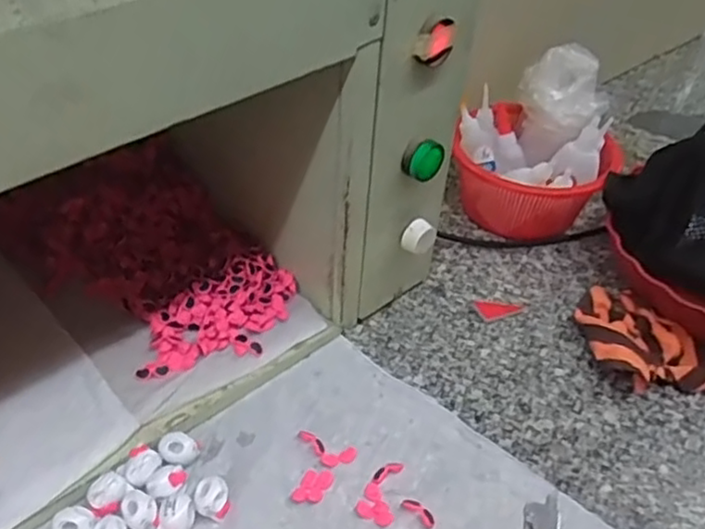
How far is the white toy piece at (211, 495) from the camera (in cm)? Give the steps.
Opposite edges: (214, 475), (214, 520)
Real size ≈ 2.8 cm
Size in pixels = 520 - 475 = 45 px
Focal length ≈ 670 px
Depth = focal length × real size / size in pixels = 670 × 2.8 / 45 = 41.7 cm
